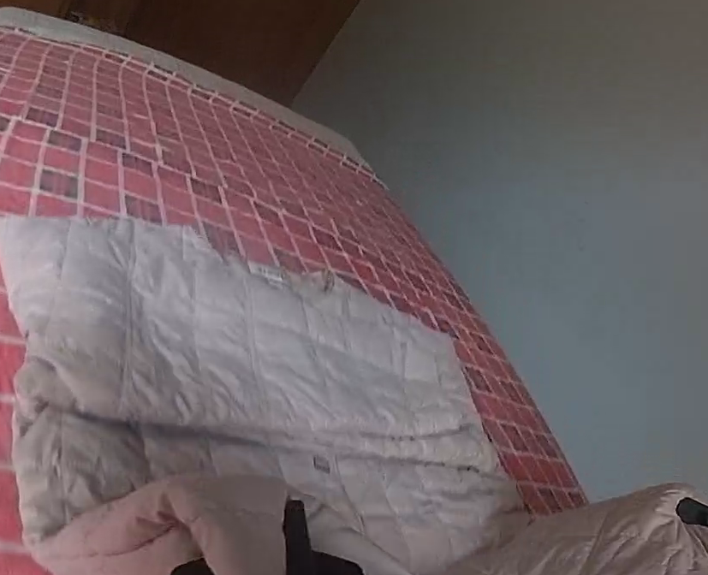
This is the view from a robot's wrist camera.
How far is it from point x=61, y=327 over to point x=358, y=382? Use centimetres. 26.8
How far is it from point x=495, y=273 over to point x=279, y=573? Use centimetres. 154.1
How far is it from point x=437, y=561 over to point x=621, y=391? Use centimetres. 97.6
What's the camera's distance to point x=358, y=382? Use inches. 18.6
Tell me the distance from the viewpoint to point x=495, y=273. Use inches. 61.4
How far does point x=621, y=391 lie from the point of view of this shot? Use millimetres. 1147
